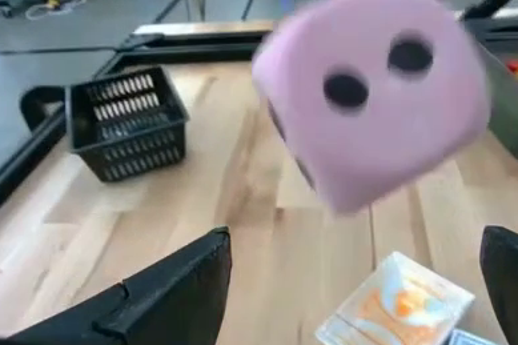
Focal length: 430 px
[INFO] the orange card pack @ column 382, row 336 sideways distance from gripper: right 2.9 cm
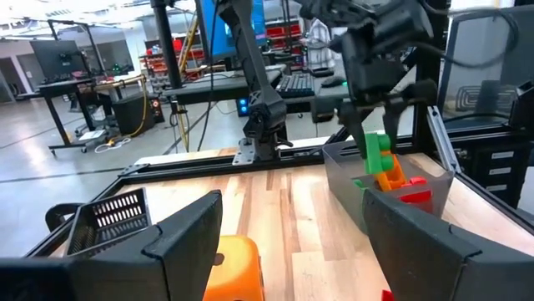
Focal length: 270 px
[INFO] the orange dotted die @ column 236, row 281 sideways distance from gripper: left 4.1 cm
